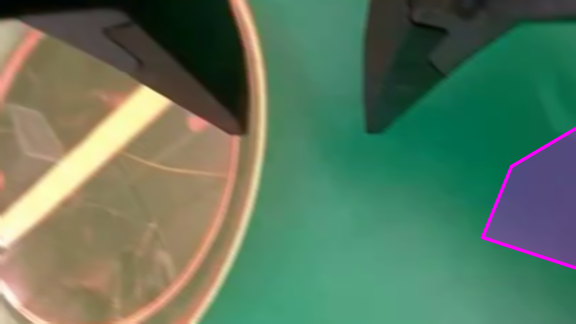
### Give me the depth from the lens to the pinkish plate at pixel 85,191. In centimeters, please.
16.2 cm

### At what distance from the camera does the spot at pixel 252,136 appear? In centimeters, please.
13.5 cm

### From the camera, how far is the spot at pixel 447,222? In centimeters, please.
10.5 cm

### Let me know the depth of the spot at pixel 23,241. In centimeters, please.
17.3 cm

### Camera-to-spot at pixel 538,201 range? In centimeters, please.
9.6 cm

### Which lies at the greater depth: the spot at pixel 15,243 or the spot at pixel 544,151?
The spot at pixel 15,243

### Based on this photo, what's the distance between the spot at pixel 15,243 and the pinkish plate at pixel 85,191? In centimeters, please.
3.6 cm

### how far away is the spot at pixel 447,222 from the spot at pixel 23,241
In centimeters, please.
14.8 cm

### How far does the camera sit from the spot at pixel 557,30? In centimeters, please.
9.9 cm

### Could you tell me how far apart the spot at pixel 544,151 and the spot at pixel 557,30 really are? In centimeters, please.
2.9 cm

